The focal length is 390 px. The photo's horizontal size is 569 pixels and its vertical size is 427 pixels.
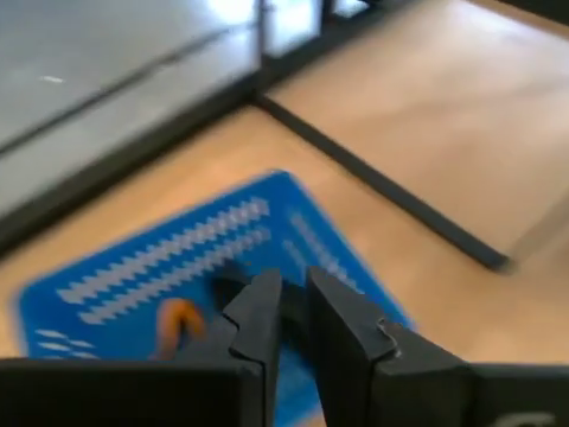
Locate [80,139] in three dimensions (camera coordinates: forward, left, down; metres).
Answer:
(1.469, 0.817, -0.296)

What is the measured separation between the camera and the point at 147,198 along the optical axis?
0.900 ft

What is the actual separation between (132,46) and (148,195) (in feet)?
6.18

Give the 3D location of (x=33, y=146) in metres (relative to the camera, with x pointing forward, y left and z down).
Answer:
(1.443, 0.996, -0.266)

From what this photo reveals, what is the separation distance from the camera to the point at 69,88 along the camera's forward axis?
1.65 m

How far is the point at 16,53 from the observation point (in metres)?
1.80

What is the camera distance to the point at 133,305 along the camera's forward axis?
218 millimetres

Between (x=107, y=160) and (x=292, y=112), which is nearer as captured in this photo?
(x=107, y=160)

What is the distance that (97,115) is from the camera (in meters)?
1.55

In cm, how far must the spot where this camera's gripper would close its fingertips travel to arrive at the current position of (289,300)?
10.4

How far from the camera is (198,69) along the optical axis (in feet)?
5.73

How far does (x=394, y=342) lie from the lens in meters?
0.07

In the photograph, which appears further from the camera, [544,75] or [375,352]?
[544,75]

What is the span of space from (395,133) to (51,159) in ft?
4.84

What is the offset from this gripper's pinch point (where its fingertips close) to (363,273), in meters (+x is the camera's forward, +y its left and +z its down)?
(0.076, -0.036, 0.008)

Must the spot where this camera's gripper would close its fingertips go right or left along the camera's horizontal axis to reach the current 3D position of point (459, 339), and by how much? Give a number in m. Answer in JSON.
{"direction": "right", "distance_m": 0.098}

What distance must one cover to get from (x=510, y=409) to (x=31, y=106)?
196.9 cm

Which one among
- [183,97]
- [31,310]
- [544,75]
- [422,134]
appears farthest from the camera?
[183,97]

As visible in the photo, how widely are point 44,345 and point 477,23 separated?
47.7 centimetres

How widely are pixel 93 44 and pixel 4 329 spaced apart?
6.684 ft

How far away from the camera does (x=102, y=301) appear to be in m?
0.20

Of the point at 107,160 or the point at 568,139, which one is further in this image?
the point at 568,139

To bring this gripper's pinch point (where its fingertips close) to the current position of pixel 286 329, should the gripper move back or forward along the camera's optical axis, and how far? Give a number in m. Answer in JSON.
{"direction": "forward", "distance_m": 0.096}

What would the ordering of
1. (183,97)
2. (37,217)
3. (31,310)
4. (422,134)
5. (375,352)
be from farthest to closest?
1. (183,97)
2. (422,134)
3. (37,217)
4. (31,310)
5. (375,352)

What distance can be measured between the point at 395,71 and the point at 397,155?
0.355 ft

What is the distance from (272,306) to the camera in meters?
0.08

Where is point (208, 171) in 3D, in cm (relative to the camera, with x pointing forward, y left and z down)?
(29.1, 5.9, -3.2)
